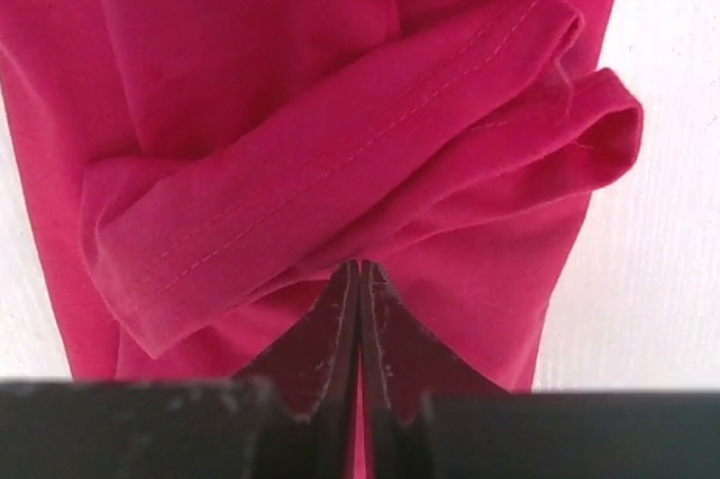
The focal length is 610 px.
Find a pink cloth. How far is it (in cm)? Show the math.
Position in the image: (297, 46)
Edge pixels: (5, 103), (636, 103)
Apparent span = 636 − 5 = 631 px
Actual span ≈ 16.7 cm
Depth = focal length × actual span / apparent span = 610 × 16.7 / 631 = 16.1 cm
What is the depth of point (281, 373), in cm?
8.1
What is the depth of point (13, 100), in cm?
17.2
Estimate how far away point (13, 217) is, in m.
0.190
